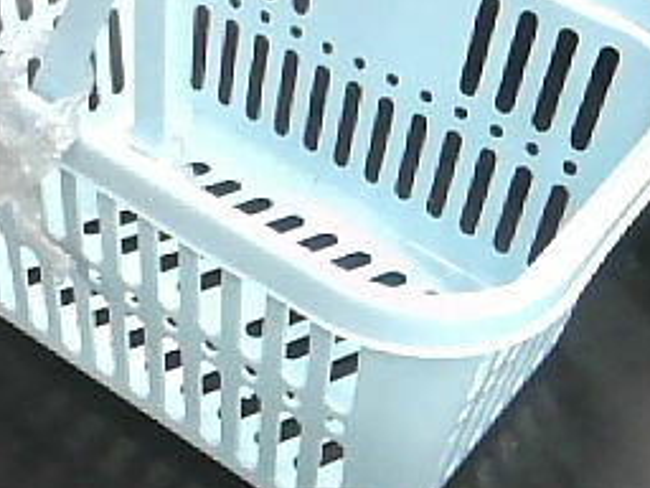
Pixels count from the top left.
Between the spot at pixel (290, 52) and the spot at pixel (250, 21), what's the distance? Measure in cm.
That's roughly 2.3 cm.
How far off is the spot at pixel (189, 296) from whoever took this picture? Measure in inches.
The depth is 15.2 in.
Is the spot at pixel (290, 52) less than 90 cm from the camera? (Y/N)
Y
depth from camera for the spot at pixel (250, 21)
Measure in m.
Around 0.537 m.
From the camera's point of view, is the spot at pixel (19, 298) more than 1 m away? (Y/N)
N
